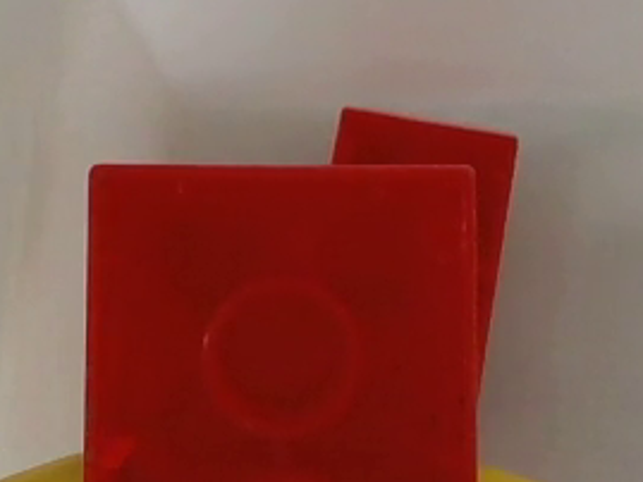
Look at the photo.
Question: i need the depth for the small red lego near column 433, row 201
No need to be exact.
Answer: 7 centimetres from the camera.

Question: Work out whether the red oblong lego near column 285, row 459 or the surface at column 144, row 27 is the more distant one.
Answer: The surface at column 144, row 27, by depth.

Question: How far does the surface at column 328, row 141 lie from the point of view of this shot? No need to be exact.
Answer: Around 19 centimetres.

